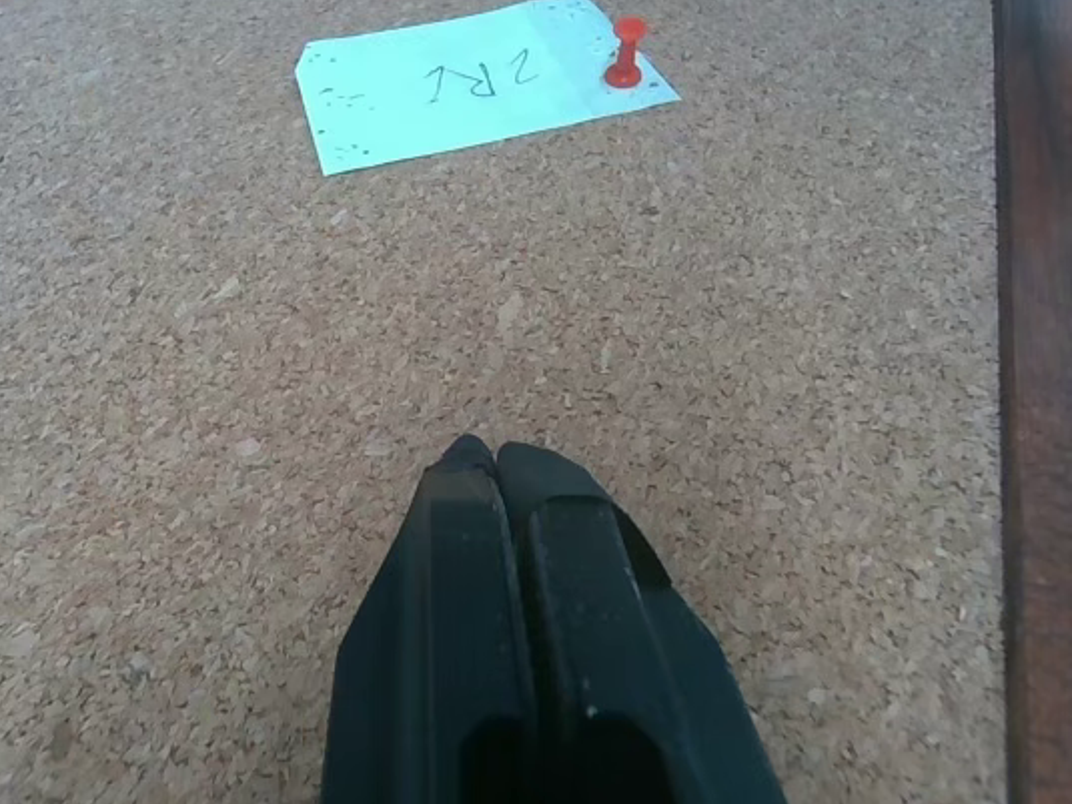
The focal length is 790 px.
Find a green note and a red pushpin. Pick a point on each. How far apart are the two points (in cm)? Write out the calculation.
Green note: at (463, 83), depth ≈ 17.4 cm
Red pushpin: at (626, 55), depth ≈ 16.5 cm
Offset across the image ≈ 3.4 cm
Depth offset = 17.4 - 16.5 = 0.9 cm
Total distance = √(offset across the image² + depth offset²) = √(3.4² + 0.9²) = 3.5 cm
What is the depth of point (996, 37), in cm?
16.7
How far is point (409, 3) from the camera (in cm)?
20.2
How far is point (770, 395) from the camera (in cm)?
11.2
